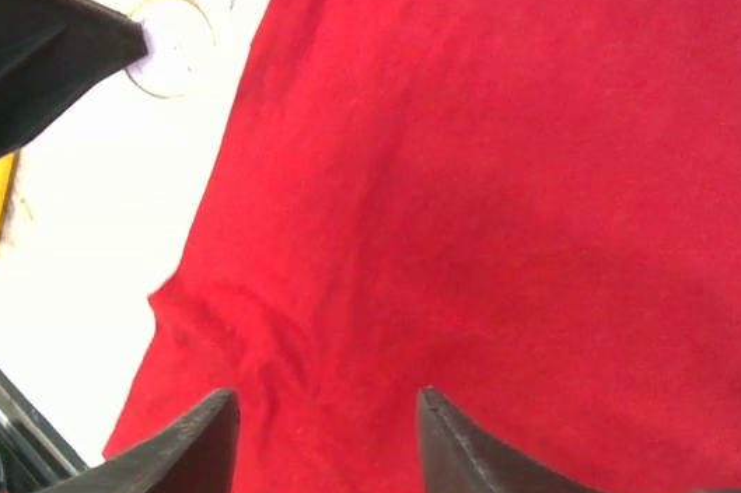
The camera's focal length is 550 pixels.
* **axial distance tip to the fabric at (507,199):** 13.6 centimeters
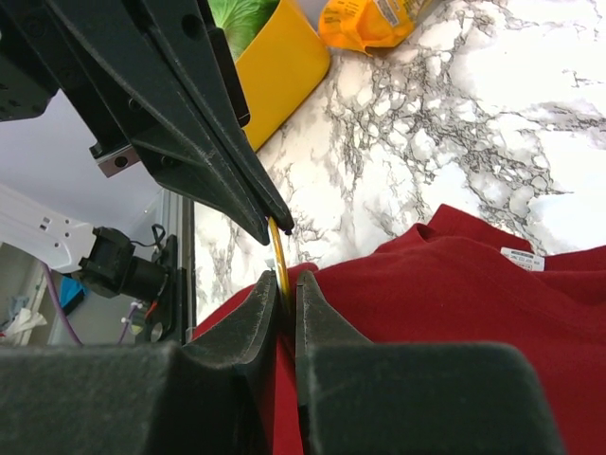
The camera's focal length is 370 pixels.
* **axial distance tip to the white label at (528,261):** 5.7 centimeters
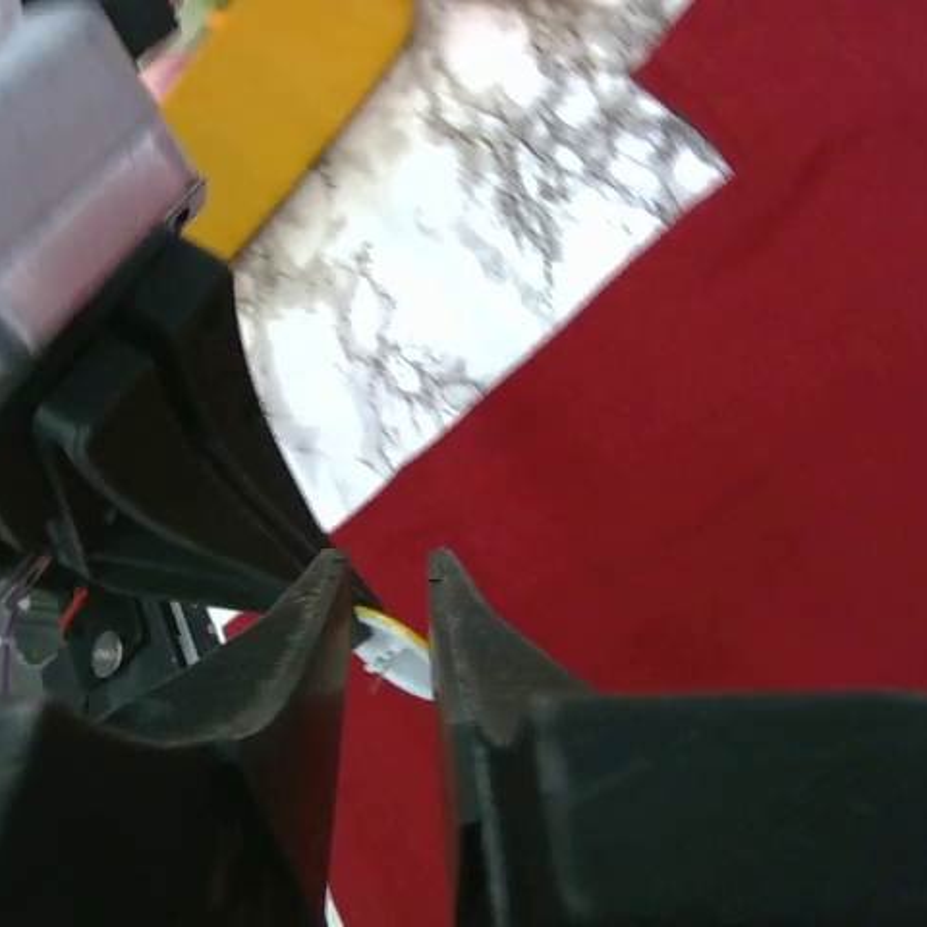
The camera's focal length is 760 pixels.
* **axial distance tip to the fabric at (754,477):** 11.6 centimeters
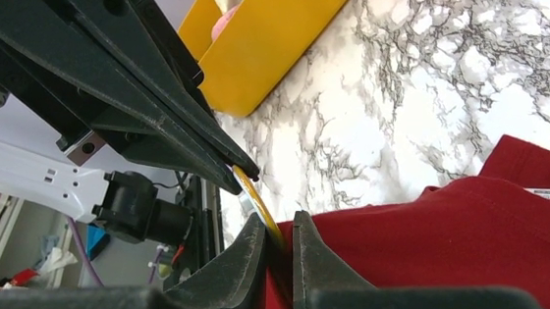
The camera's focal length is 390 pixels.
* **axial distance tip to the white label:** 6.1 centimeters
